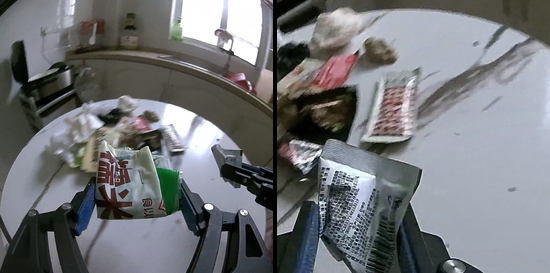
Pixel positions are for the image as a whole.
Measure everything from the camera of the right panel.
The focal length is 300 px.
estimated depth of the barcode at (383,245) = 0.111 meters.
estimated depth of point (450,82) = 0.244 meters.
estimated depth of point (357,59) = 0.291 meters.
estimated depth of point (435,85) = 0.245 meters.
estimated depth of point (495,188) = 0.176 meters.
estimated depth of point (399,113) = 0.227 meters.
